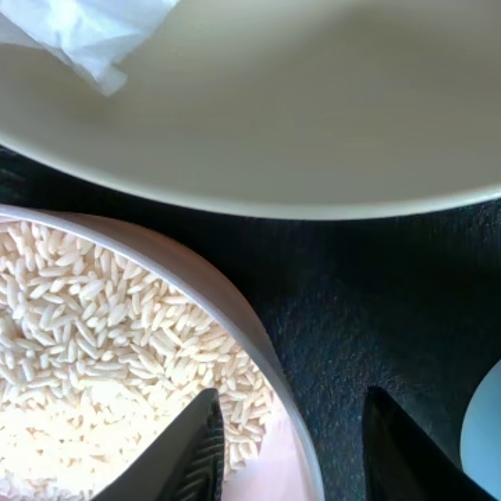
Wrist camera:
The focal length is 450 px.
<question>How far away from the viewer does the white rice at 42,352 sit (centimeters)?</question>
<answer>Around 11 centimetres.</answer>
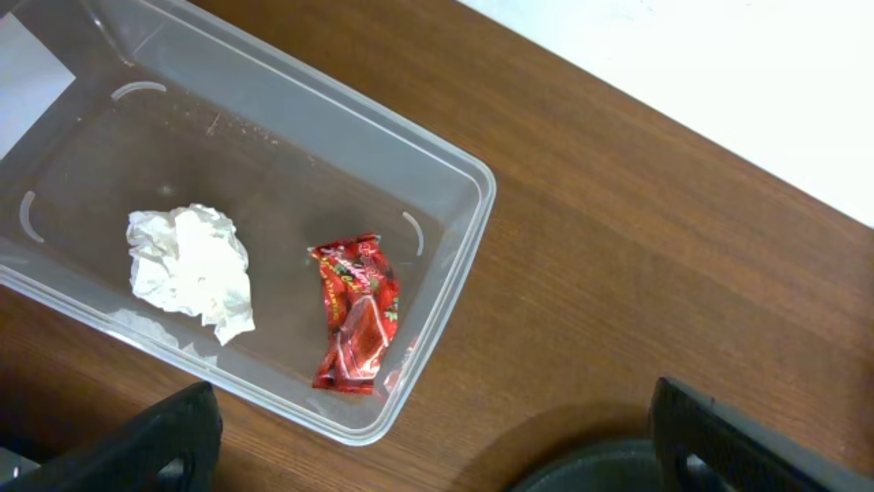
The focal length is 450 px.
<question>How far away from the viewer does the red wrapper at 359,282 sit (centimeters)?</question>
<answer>Around 32 centimetres.</answer>
